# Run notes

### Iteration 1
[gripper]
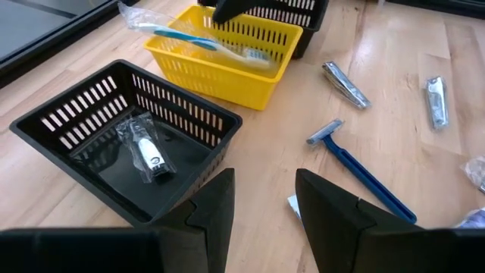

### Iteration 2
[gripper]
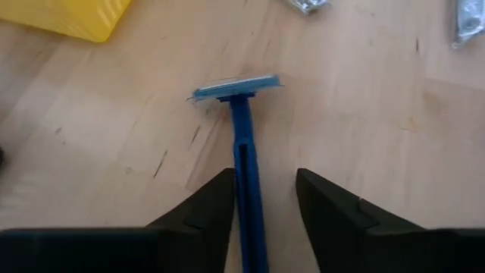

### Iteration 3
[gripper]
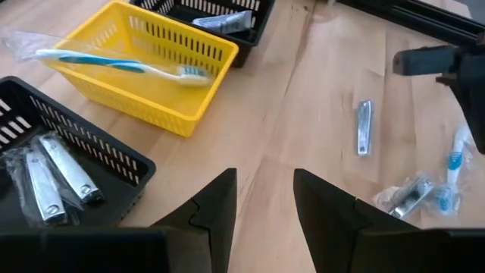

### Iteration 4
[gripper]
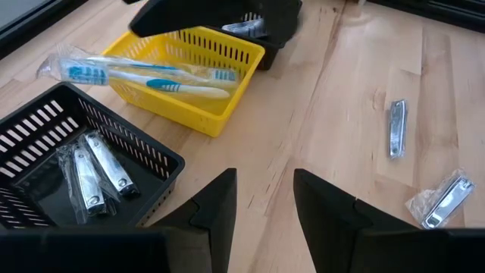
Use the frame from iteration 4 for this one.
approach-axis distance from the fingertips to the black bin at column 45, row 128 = 12.3cm
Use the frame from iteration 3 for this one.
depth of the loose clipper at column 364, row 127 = 30.1cm
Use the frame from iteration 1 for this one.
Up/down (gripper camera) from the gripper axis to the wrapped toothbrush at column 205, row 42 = Up
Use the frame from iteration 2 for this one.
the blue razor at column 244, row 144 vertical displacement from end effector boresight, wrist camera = 1.6cm up
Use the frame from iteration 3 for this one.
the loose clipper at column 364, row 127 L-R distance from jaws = 13.7cm to the right
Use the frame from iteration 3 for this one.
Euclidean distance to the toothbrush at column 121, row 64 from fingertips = 20.4cm
